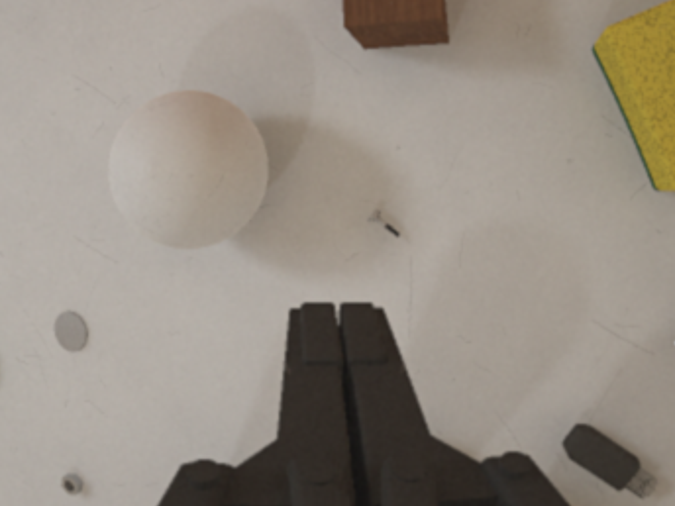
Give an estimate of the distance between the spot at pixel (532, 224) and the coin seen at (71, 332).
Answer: 10.4 inches
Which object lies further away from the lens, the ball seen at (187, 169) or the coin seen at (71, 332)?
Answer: the coin
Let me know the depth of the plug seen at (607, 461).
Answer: 10.6 inches
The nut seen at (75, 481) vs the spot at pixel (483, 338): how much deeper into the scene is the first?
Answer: 2.4 inches
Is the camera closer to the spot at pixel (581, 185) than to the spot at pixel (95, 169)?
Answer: yes
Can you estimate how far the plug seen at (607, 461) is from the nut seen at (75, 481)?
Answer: 12.3 inches
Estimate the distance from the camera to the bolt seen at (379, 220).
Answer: 11.5 inches
